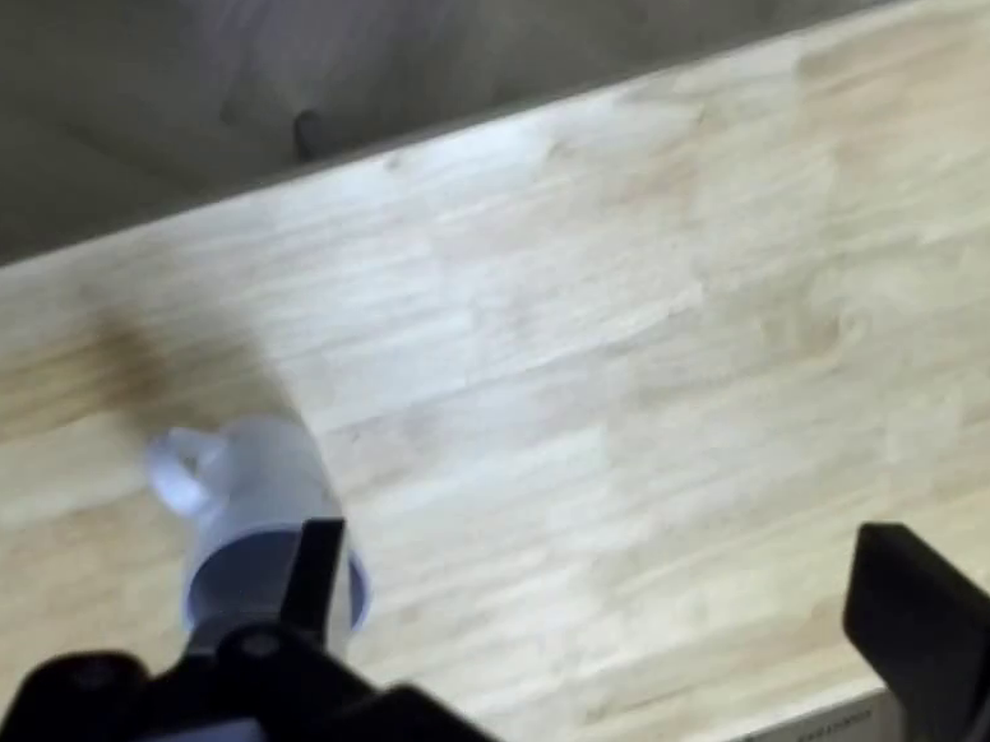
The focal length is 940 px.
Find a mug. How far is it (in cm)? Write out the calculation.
Location: (239, 480)
Opposite edges: (193, 530), (333, 495)
Size in the image = sqrt((333 - 193)^2 + (530 - 495)^2) = 144 px
Actual size: about 6.6 cm
Distance from the camera = focal length * actual size / size in the image = 940 * 6.6 / 144 = 43.1 cm
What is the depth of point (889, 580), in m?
0.147
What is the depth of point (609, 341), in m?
0.536
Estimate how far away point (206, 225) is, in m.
0.457
